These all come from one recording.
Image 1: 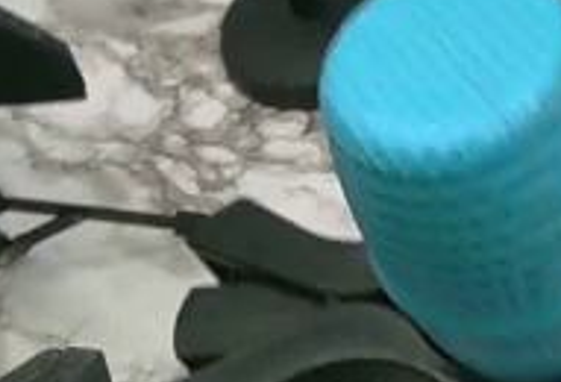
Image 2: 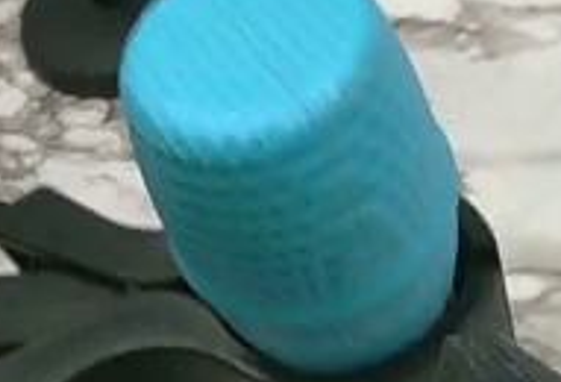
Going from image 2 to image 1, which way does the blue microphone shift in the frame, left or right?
right
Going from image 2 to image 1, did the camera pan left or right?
left
